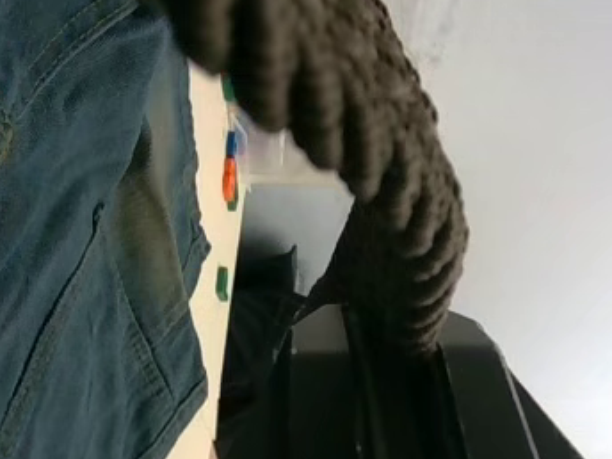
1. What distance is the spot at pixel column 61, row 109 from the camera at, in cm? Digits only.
24.3
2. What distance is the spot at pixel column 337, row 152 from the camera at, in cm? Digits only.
6.1
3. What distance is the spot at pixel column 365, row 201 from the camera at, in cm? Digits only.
6.2
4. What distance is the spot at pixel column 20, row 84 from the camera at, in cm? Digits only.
21.0
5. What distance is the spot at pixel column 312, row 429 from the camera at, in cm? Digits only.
6.3
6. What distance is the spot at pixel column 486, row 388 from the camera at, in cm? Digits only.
6.7
